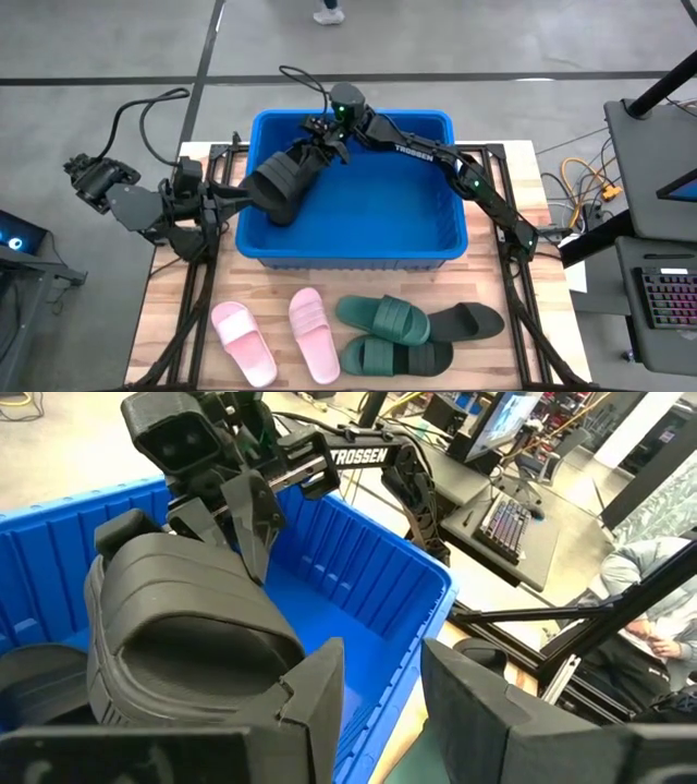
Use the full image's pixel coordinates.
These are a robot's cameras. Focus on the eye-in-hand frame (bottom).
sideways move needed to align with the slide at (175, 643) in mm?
87 left

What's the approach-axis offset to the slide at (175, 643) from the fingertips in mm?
38

